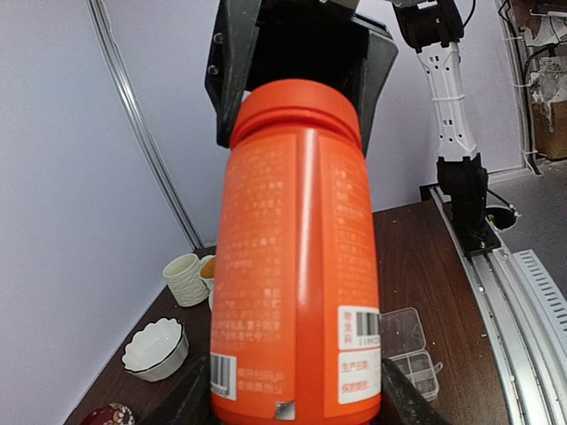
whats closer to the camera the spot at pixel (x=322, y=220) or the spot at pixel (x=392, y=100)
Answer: the spot at pixel (x=322, y=220)
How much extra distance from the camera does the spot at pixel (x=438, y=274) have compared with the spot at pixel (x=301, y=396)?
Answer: roughly 38 cm
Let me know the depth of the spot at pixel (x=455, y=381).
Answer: roughly 28 cm
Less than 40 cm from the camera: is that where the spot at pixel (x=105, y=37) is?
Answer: no
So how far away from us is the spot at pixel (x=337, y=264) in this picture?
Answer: roughly 7 cm
